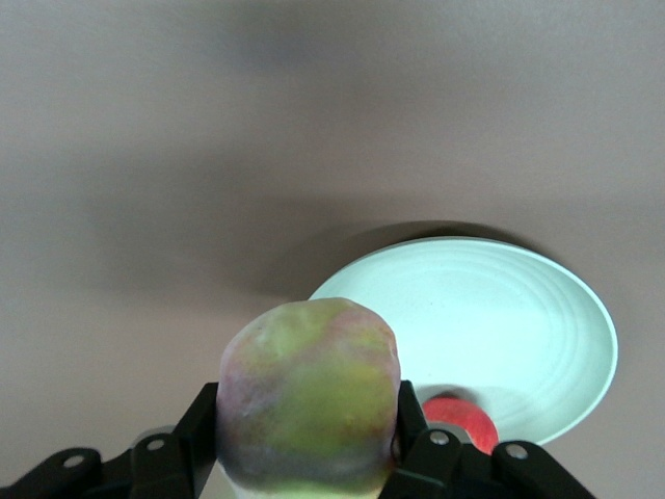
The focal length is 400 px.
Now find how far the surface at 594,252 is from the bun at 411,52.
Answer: This image doesn't seem to have a bun in it.
Point to the mint green plate, then give the depth in centimeters.
Answer: 489,312, 27.2 cm
